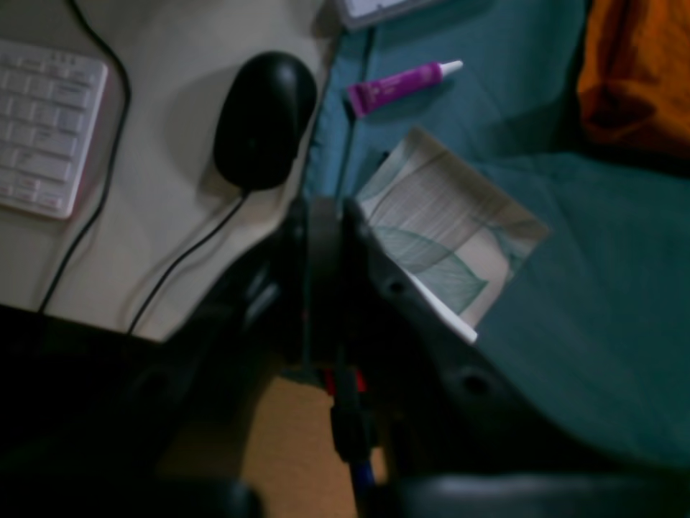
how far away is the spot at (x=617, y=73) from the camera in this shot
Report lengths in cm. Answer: The spot at (x=617, y=73) sits about 29.4 cm away.
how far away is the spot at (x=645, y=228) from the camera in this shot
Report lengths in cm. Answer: The spot at (x=645, y=228) sits about 27.9 cm away.
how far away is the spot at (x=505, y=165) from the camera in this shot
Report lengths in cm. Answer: The spot at (x=505, y=165) sits about 28.8 cm away.
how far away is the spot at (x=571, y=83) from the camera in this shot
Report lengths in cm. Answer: The spot at (x=571, y=83) sits about 29.7 cm away.
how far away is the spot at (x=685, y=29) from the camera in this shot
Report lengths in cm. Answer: The spot at (x=685, y=29) sits about 29.9 cm away.
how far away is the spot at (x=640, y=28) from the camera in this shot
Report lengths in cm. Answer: The spot at (x=640, y=28) sits about 29.8 cm away.
